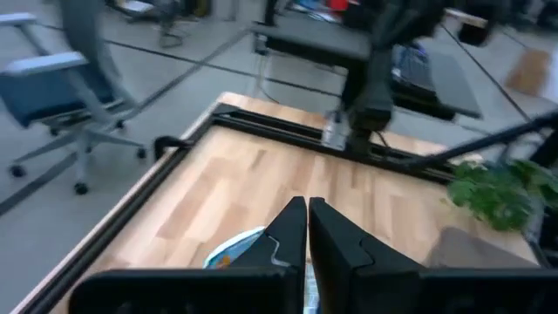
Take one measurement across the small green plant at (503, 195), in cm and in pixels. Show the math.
True size ≈ 13.2 cm
Edges: (503, 164), (503, 230)
Size in the image = 230 − 164 = 66 px
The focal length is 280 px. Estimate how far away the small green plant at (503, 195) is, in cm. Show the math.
Distance from the camera = focal length × true size / size in the image = 280 × 13.2 / 66 = 56.0 cm
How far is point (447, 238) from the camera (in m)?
0.436
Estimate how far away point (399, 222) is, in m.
0.553
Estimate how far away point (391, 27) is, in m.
0.381
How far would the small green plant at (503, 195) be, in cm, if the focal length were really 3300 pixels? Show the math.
Distance from the camera = focal length × true size / size in the image = 3300 × 13.2 / 66 = 660.0 cm
